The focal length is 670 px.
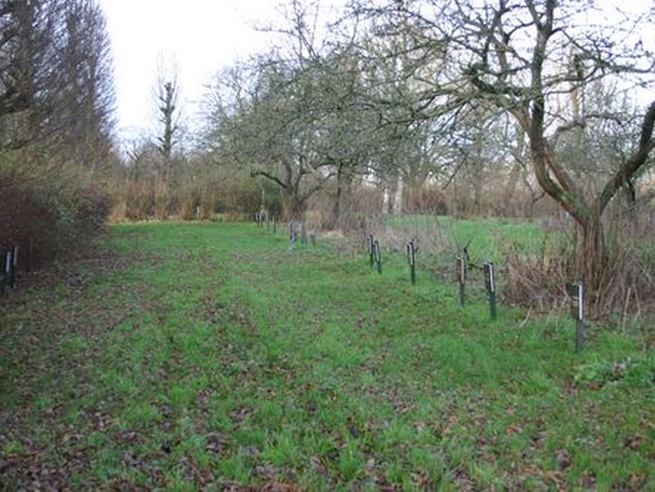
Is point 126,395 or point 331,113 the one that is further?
point 331,113

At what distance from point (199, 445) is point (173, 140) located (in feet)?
149

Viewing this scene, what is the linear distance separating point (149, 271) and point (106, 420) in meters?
10.6

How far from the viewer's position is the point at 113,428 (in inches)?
224

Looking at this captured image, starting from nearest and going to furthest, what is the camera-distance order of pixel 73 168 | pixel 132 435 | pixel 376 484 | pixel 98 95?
pixel 376 484, pixel 132 435, pixel 73 168, pixel 98 95

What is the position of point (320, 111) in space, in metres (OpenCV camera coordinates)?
(-0.11, -2.14, 10.67)

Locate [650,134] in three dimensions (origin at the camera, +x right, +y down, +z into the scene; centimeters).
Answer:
(481, -166, 998)

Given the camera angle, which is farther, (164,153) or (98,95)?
(164,153)

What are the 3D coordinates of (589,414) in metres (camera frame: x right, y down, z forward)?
(2.27, 1.47, 5.83)

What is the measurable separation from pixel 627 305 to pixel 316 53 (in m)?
5.99

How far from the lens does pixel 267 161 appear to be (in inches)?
1255

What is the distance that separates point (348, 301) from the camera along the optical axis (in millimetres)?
11876

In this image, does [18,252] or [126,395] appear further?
[18,252]

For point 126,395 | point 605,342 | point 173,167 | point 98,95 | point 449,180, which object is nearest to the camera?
point 126,395

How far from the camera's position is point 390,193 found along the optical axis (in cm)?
3090

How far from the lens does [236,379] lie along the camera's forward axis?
710 centimetres

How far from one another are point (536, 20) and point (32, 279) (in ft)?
36.9

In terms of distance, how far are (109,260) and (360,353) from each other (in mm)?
12691

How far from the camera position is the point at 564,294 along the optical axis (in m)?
10.1

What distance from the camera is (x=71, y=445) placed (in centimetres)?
533

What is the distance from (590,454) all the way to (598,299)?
17.1 ft

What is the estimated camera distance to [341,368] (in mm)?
7508

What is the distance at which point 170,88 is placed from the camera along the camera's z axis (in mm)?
49312
